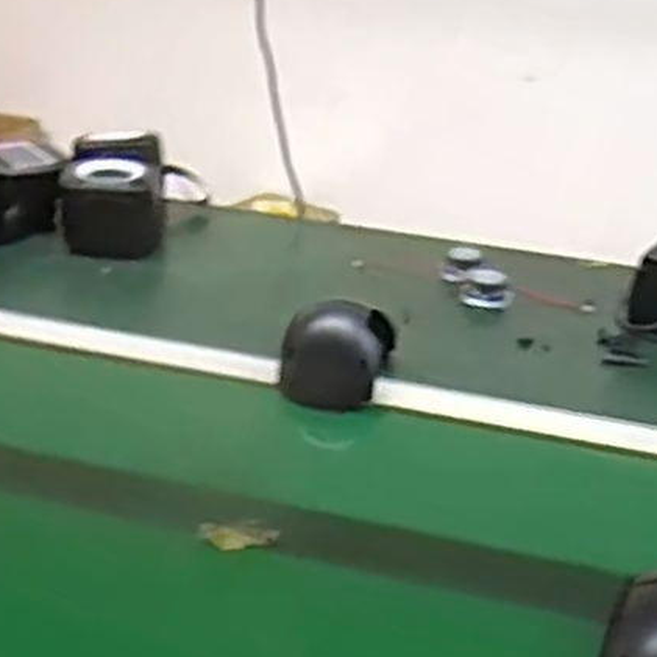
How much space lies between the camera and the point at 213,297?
1300 millimetres

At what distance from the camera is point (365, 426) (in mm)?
984

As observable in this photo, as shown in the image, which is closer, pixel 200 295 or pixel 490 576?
pixel 490 576

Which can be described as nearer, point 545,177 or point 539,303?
point 539,303

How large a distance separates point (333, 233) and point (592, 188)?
138.4 cm

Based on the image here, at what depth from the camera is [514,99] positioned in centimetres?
256.7

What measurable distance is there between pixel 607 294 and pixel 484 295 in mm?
144

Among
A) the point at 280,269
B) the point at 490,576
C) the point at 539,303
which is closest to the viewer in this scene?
the point at 490,576

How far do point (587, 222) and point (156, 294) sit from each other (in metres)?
1.585

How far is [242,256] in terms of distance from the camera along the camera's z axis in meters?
1.352

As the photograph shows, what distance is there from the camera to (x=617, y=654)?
633mm

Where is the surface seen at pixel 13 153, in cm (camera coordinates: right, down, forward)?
(-36.7, -20.3, 127.6)

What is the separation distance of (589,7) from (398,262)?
4.391 ft

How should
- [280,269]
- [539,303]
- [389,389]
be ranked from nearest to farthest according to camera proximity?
[389,389]
[539,303]
[280,269]

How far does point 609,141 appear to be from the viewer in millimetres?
2518

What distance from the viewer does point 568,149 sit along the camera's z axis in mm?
2565

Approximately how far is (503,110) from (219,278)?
145.9 cm

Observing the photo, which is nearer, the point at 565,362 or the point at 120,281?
the point at 565,362

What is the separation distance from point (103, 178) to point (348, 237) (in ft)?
1.068

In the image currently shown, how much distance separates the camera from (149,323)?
128.8 centimetres

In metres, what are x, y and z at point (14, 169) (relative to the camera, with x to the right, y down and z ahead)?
(-0.355, -0.180, 1.243)

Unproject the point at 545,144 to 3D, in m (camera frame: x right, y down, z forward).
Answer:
(0.509, -0.432, 2.564)

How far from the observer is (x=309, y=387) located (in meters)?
0.958
